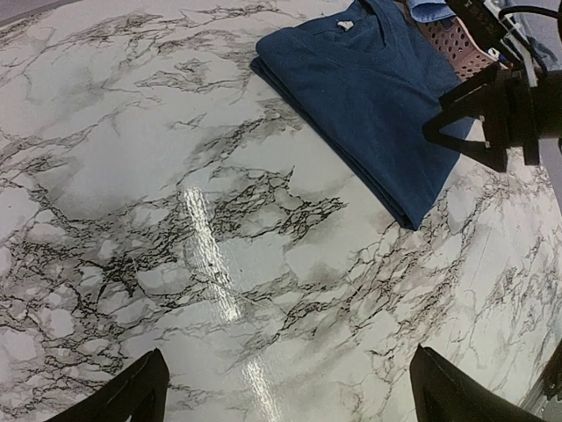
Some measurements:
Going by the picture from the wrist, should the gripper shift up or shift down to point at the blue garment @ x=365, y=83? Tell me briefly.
Move up in the image.
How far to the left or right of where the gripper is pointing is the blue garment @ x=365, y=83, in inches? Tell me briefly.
It comes to 3.3 inches to the right.
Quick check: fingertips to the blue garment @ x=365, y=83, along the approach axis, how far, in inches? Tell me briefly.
Something like 10.2 inches.
